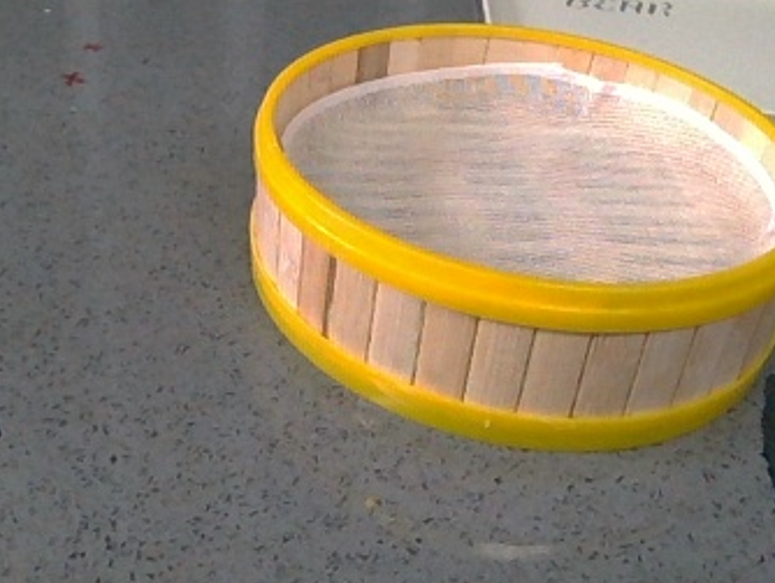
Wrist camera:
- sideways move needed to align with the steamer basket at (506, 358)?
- The TCP must translate sideways to align with the steamer basket, by 6.1 centimetres to the right.
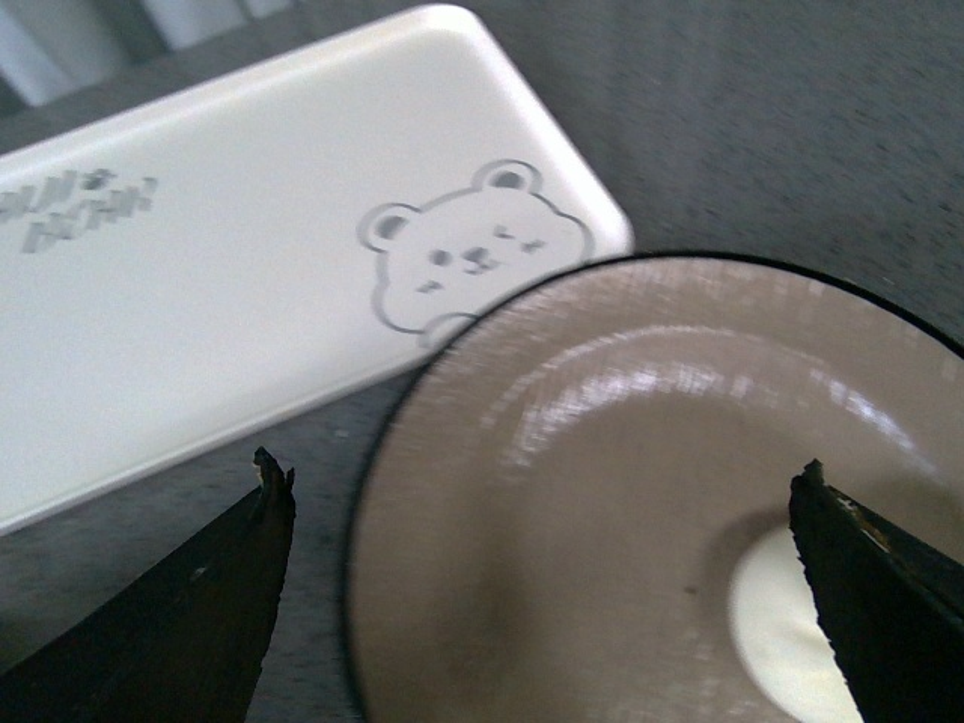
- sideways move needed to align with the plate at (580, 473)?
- The TCP must translate sideways to align with the plate at (580, 473), by 2.7 centimetres to the right.
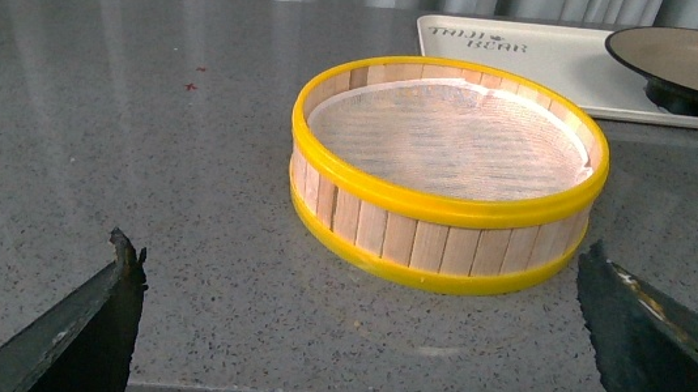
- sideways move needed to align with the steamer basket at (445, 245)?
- The TCP must translate sideways to align with the steamer basket, by 6.8 centimetres to the right.
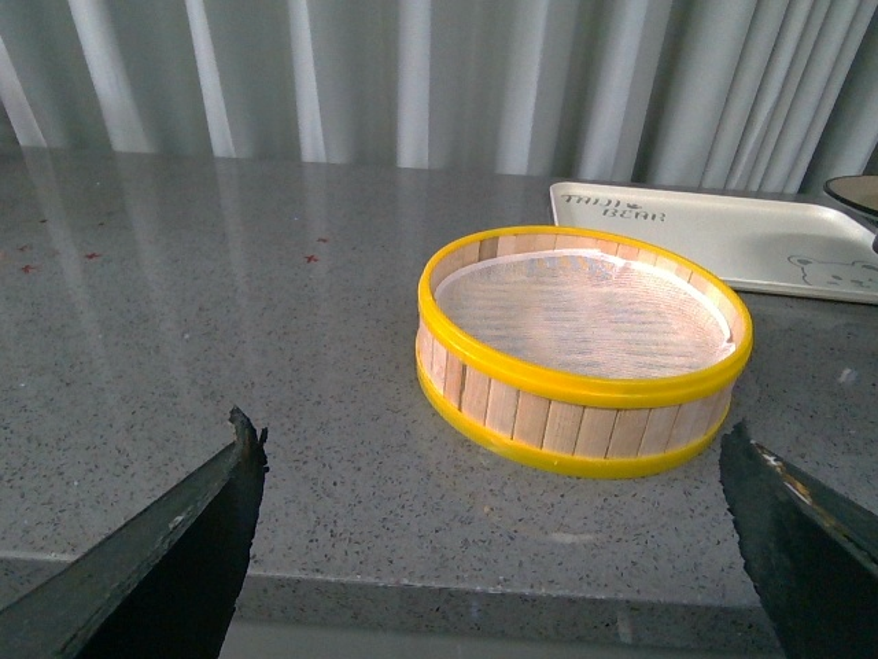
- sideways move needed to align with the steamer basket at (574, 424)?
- The TCP must translate sideways to align with the steamer basket, by 6.4 centimetres to the right.
